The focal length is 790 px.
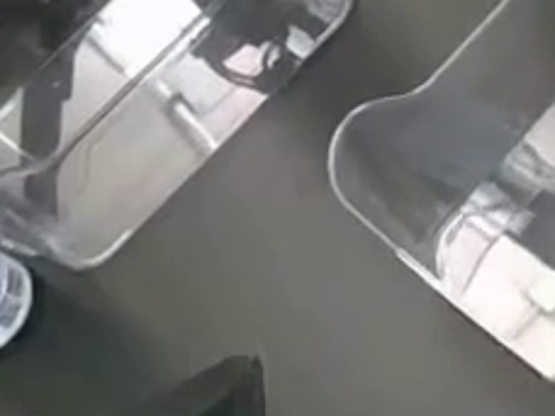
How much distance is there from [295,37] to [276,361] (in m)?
0.192

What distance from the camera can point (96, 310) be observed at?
1.441ft

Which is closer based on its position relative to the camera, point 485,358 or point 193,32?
point 485,358

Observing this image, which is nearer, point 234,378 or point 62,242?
point 234,378

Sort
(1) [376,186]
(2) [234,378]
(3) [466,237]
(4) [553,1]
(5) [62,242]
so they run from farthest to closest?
(5) [62,242] → (4) [553,1] → (3) [466,237] → (1) [376,186] → (2) [234,378]

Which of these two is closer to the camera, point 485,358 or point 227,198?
point 485,358

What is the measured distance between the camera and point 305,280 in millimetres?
396

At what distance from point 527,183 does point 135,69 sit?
0.255 metres

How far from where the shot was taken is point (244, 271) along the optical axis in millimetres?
413

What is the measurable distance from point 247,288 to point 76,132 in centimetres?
16.3

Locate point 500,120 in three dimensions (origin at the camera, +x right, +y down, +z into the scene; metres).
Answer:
(0.109, -0.043, 0.377)

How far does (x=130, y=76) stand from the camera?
506 mm

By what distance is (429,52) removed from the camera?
1.403 feet

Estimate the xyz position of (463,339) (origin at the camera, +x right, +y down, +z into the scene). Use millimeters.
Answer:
(85, 60, 350)

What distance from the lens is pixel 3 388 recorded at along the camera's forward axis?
1.446 feet

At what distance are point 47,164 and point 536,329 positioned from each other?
1.005ft

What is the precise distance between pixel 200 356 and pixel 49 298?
4.03 inches

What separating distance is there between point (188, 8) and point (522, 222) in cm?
25.9

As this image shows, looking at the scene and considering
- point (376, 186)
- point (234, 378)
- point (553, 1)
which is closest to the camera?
point (234, 378)

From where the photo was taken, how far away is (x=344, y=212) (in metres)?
0.405

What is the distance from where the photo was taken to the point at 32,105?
52.7 cm

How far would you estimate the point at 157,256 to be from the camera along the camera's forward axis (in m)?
0.439

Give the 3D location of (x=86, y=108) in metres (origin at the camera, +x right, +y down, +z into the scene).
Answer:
(-0.111, -0.059, 0.508)
